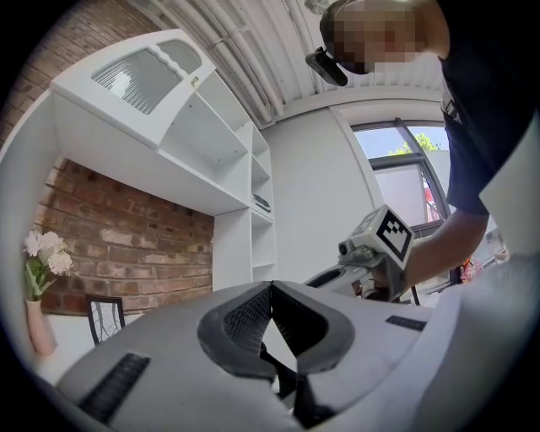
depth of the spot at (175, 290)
around 17.4 inches
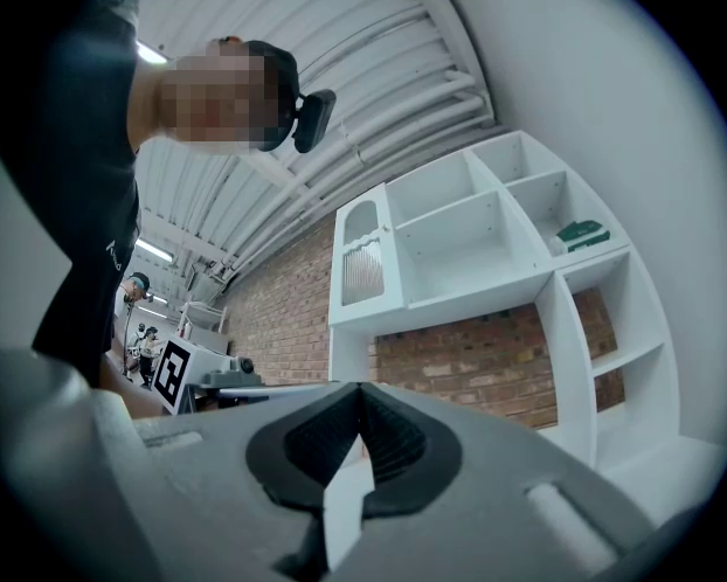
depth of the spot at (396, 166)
around 53.1 inches
